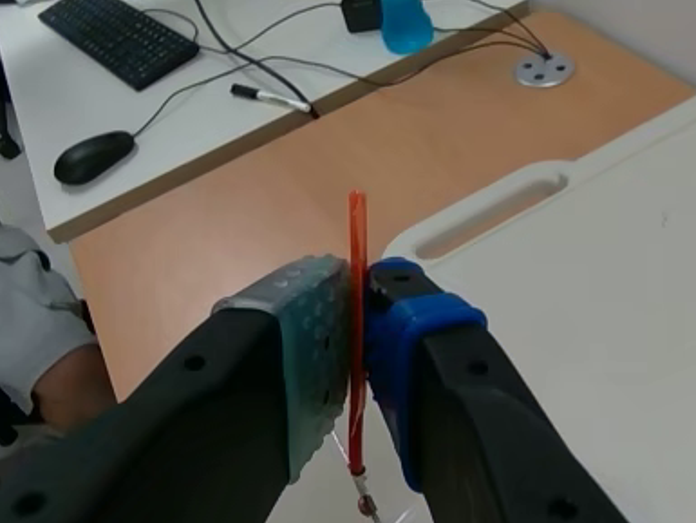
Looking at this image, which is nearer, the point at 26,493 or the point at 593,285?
the point at 26,493

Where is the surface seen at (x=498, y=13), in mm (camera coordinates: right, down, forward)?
(205, -340, 954)

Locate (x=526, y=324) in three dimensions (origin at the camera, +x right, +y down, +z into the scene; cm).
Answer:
(9.2, 3.3, 35.7)

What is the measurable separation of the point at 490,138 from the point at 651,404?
1.762ft

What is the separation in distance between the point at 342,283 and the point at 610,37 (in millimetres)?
875

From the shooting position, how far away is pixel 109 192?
899 mm

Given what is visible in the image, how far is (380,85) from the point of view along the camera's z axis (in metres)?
0.935

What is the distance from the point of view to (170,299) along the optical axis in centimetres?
76.2

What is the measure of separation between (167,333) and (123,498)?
2.234 feet

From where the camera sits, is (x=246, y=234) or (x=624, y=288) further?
(x=246, y=234)

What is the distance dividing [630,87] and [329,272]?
31.12 inches

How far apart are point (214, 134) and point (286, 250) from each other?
0.800ft

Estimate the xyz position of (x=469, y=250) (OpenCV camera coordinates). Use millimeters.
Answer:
(69, -6, 398)

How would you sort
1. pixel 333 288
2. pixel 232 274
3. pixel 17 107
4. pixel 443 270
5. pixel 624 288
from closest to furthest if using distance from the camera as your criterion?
1. pixel 333 288
2. pixel 624 288
3. pixel 443 270
4. pixel 232 274
5. pixel 17 107

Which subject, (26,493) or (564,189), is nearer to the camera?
(26,493)

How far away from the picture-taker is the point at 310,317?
0.111m

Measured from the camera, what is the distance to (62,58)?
1191mm

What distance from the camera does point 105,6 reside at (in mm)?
1255

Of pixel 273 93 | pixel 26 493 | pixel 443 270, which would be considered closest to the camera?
pixel 26 493

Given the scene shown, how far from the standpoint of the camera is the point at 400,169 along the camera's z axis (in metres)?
0.809

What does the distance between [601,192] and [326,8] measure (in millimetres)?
785

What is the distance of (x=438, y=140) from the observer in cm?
82.8

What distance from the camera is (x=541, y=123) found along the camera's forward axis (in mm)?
799
